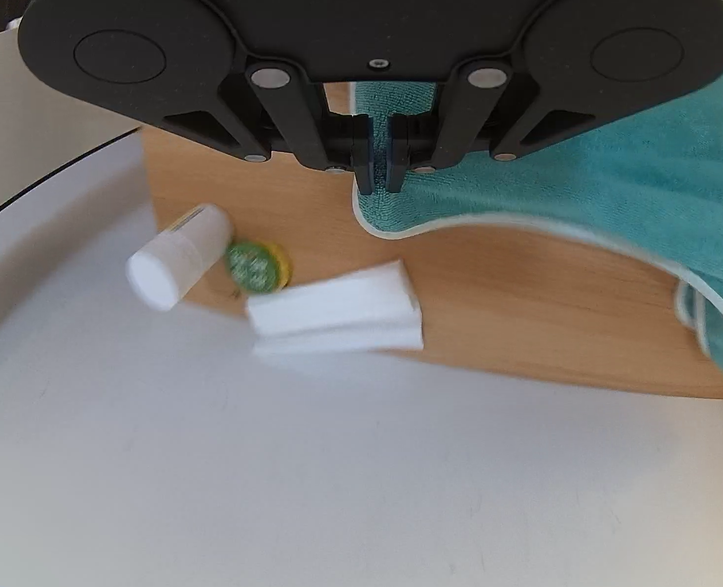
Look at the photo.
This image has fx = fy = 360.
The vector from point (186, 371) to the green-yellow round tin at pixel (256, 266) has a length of 0.10 m.
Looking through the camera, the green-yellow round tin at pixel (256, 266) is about 0.25 m away.
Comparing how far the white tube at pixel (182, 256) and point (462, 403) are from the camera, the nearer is the white tube at pixel (182, 256).
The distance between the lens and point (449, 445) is 0.22 m.
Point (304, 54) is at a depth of 0.05 m.
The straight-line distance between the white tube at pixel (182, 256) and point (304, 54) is 0.19 m.
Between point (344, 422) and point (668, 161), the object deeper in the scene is point (344, 422).
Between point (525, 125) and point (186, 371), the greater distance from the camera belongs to point (186, 371).
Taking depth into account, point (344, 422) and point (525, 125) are 0.22 m apart.
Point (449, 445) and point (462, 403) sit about 0.04 m from each other.
